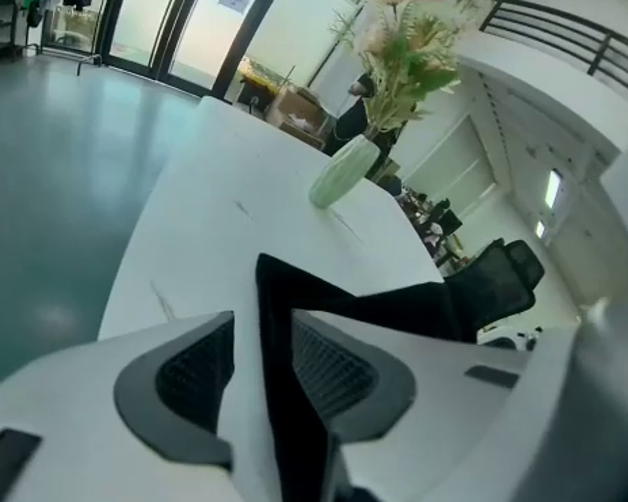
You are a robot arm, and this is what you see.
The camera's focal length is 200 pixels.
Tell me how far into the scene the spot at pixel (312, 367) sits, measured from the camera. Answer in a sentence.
The distance from the camera to the spot at pixel (312, 367) is 0.092 metres.
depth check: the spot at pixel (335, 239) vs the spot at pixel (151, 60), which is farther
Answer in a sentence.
Between the spot at pixel (335, 239) and the spot at pixel (151, 60), the greater distance from the camera belongs to the spot at pixel (151, 60).
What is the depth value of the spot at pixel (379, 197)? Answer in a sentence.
From the viewpoint of this photo, the spot at pixel (379, 197) is 0.618 metres away.
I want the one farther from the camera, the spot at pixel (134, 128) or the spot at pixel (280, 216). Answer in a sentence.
Of the spot at pixel (134, 128) and the spot at pixel (280, 216), the one with the larger depth is the spot at pixel (134, 128).
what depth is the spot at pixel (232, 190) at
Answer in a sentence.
From where the picture was taken, the spot at pixel (232, 190) is about 0.222 metres away.
